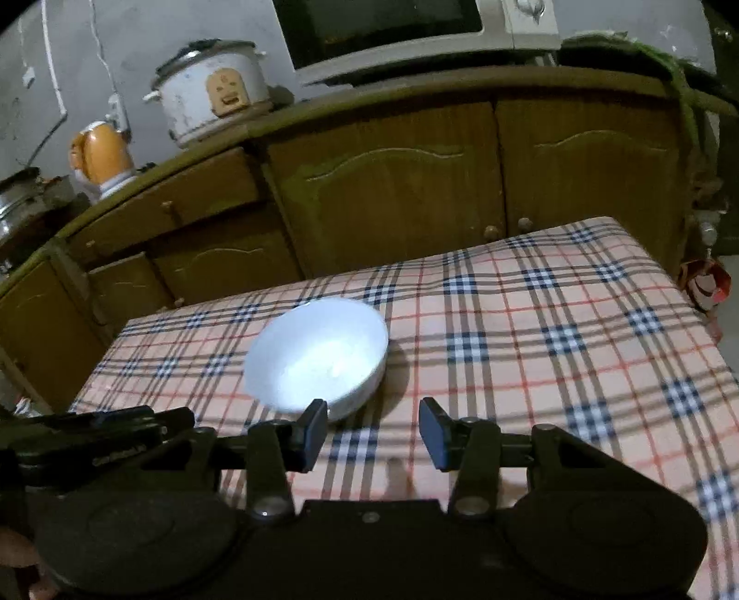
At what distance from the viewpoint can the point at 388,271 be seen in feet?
1.333

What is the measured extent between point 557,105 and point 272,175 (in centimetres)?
45.9

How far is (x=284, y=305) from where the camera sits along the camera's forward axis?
41.7 centimetres

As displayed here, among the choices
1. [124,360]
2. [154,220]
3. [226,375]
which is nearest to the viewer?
[226,375]

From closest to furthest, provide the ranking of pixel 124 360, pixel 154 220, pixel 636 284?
pixel 636 284 → pixel 124 360 → pixel 154 220

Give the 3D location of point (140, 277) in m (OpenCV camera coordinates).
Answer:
(-0.571, -0.116, 0.706)

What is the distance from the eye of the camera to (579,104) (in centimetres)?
35.2

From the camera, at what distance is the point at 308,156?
0.485 metres

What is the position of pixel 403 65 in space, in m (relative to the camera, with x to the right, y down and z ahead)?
(0.051, -0.415, 0.437)

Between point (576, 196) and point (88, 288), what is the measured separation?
1244 millimetres

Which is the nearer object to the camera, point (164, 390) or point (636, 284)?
point (636, 284)

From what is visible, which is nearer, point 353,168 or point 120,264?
point 353,168

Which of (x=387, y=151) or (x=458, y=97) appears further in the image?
(x=387, y=151)

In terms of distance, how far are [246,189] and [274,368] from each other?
37.8cm

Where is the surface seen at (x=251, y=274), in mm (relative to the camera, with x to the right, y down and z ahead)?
(-243, -100, 662)

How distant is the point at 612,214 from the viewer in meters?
0.448

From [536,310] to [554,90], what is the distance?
33.3 cm

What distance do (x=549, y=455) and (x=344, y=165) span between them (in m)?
0.508

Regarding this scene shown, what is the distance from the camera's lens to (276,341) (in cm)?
30.6

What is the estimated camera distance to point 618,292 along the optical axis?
285 mm

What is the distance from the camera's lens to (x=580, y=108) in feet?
1.166

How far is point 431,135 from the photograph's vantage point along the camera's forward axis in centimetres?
43.7

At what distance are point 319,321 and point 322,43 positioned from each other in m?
0.465
